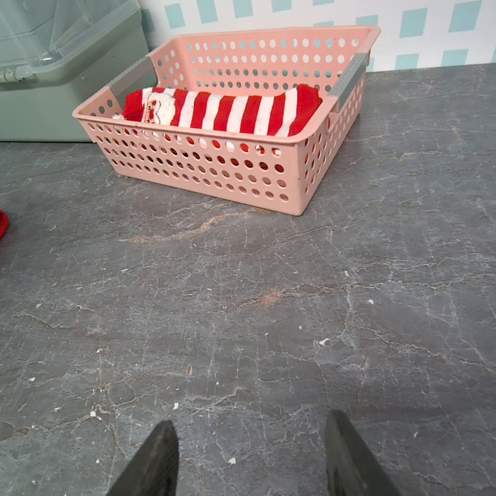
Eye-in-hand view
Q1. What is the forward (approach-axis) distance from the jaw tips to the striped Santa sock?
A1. 31.5 cm

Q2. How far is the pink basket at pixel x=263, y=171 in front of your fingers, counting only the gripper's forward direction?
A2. 22.2 cm

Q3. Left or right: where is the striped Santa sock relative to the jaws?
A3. Right

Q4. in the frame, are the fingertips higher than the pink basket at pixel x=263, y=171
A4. No

